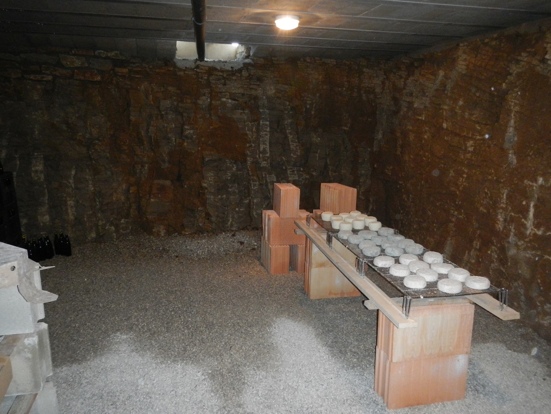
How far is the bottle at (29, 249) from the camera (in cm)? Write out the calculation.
Edge pixels: (28, 239), (35, 261)
Physical size ≈ 25.2 cm
Size in pixels = sqrt((35 - 28)^2 + (261 - 239)^2) = 23 px
Focal length ≈ 450 px
Depth = focal length * physical size / size in pixels = 450 * 25.2 / 23 = 493.0 cm
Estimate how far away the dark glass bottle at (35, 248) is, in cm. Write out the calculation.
Edge pixels: (33, 238), (36, 261)
Physical size ≈ 27.8 cm
Size in pixels = sqrt((36 - 33)^2 + (261 - 238)^2) = 23 px
Depth = focal length * physical size / size in pixels = 450 * 27.8 / 23 = 543.9 cm
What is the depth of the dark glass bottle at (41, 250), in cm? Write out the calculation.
Edge pixels: (40, 237), (42, 260)
Physical size ≈ 27.3 cm
Size in pixels = sqrt((42 - 40)^2 + (260 - 237)^2) = 23 px
Depth = focal length * physical size / size in pixels = 450 * 27.3 / 23 = 534.1 cm
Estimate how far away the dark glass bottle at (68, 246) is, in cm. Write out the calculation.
Edge pixels: (67, 234), (68, 256)
Physical size ≈ 26.8 cm
Size in pixels = sqrt((68 - 67)^2 + (256 - 234)^2) = 22 px
Depth = focal length * physical size / size in pixels = 450 * 26.8 / 22 = 548.2 cm
